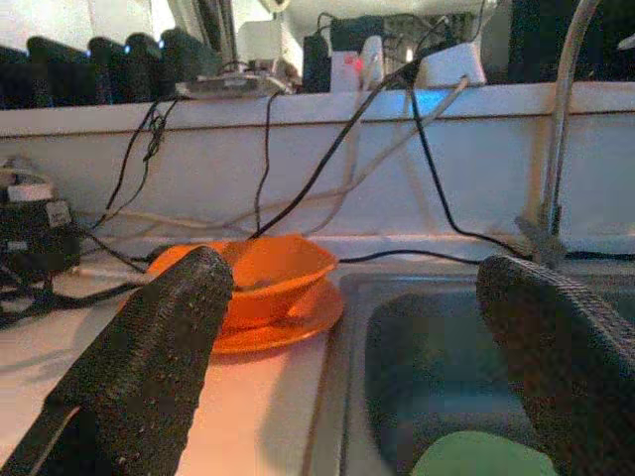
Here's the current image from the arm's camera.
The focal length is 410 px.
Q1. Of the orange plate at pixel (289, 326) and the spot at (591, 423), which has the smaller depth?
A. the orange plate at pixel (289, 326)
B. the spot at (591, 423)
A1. B

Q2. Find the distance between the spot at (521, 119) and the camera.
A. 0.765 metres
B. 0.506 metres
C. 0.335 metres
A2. B

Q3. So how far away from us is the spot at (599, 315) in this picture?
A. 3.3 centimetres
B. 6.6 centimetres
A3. B

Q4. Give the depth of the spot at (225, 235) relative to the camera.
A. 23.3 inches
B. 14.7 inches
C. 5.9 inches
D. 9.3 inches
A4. A

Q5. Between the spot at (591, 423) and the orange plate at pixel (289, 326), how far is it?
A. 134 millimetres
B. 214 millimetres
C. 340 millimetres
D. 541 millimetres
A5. C

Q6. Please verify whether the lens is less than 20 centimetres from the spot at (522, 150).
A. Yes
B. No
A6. B

